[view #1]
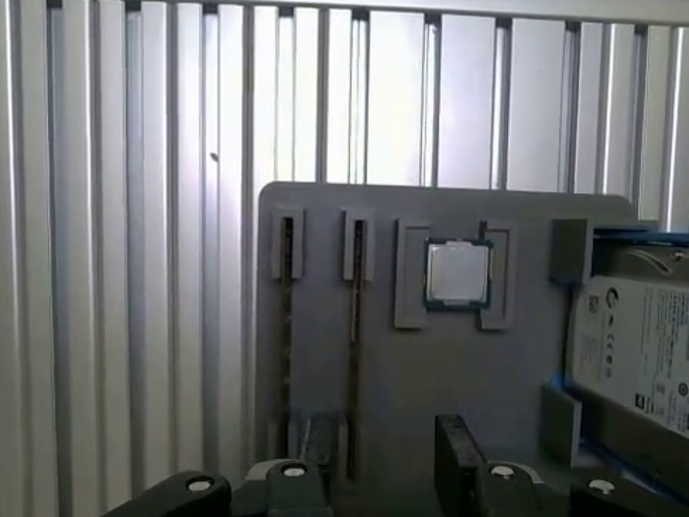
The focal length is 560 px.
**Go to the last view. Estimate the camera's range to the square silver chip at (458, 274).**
Approximately 11.4 inches

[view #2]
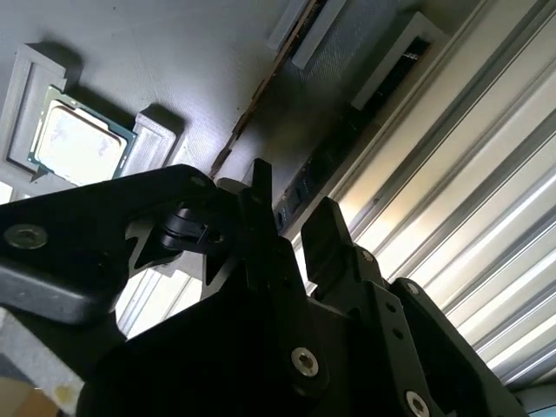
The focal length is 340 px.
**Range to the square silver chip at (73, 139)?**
Approximately 5.6 inches

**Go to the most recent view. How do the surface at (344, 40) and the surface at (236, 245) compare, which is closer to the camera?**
The surface at (236, 245)

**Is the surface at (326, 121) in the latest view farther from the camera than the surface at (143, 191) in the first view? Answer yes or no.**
No

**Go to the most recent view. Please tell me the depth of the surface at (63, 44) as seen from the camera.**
Approximately 5.3 inches

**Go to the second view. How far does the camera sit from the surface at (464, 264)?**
Approximately 7.4 inches

